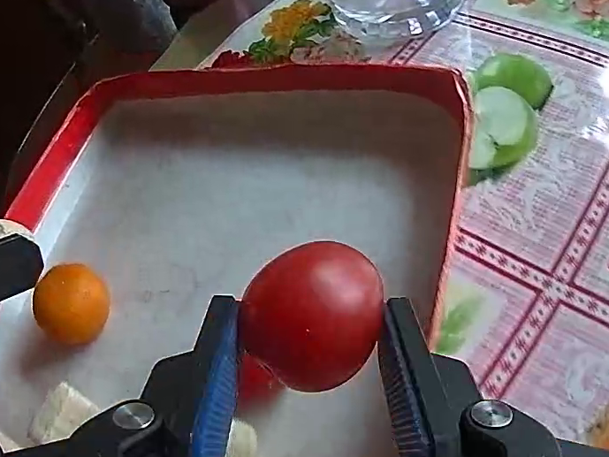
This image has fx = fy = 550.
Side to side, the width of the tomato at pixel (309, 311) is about 3.0 cm.
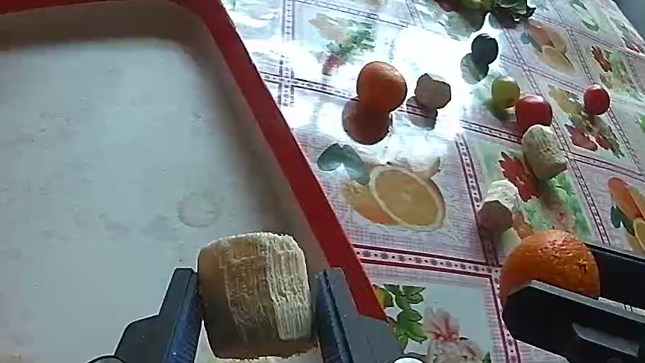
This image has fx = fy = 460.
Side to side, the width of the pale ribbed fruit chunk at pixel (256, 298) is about 2.6 cm.
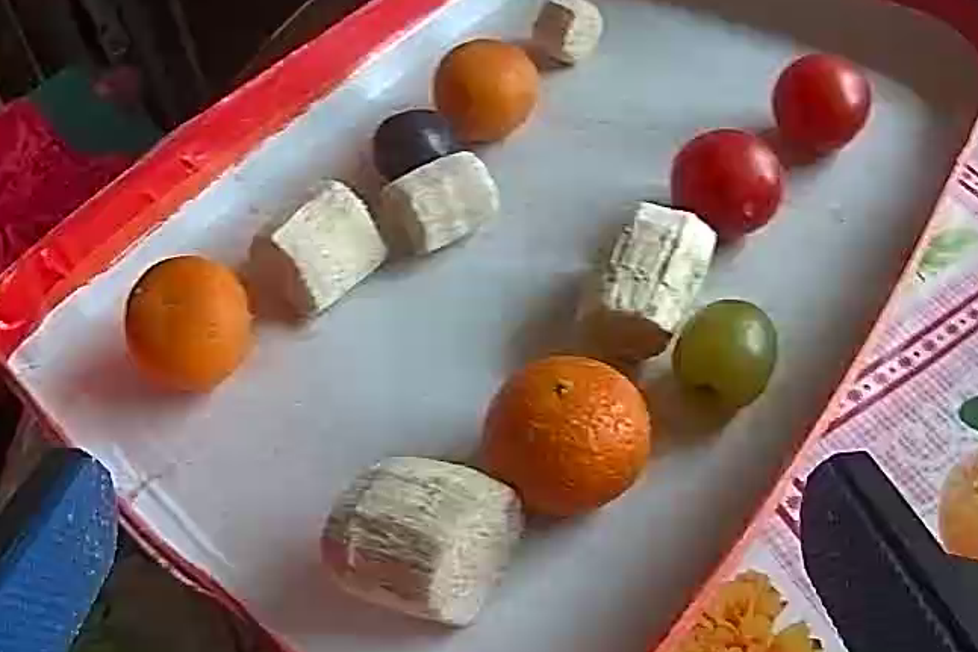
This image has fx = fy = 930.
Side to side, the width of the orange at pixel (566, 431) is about 3.4 cm.
